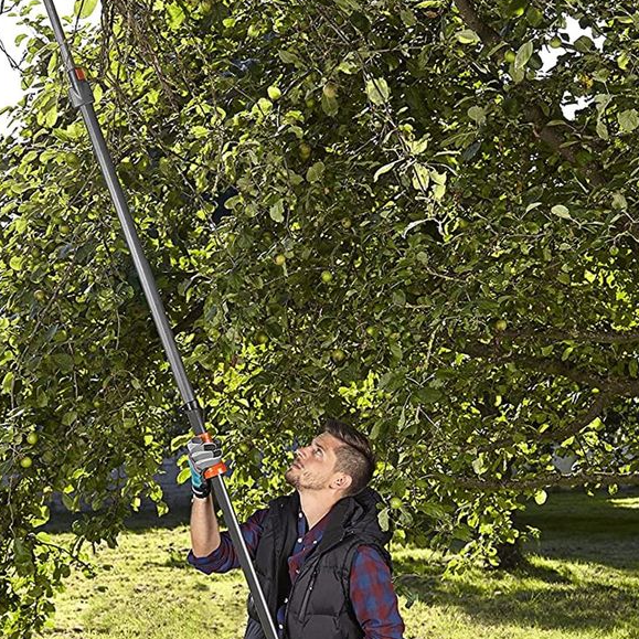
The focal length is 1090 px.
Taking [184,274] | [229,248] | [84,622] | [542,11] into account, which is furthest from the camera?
[84,622]

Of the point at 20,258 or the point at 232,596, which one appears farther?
the point at 232,596

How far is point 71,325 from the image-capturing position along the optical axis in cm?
389

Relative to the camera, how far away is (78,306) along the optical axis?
3.91m

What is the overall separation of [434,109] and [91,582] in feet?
38.5

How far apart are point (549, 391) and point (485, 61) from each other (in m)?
2.83

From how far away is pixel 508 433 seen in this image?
5338 mm

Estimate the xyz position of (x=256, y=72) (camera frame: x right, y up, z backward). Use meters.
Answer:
(-0.24, 0.95, -4.23)

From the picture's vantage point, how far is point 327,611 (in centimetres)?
323

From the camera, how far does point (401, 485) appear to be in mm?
3417

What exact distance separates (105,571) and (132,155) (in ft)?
40.3

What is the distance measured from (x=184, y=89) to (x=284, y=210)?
0.76 meters

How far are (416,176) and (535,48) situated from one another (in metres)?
0.99

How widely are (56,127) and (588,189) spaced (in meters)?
2.07

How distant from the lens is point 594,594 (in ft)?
47.0

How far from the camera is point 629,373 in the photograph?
5963mm

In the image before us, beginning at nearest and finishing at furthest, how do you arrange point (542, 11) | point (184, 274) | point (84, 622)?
point (542, 11) < point (184, 274) < point (84, 622)

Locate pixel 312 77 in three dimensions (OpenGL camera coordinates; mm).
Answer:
(-22, 772, -3515)

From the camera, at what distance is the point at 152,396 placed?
445 cm

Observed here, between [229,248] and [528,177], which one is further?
[528,177]

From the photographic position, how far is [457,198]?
4137 millimetres

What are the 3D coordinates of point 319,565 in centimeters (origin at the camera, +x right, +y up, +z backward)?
(0, -74, -328)
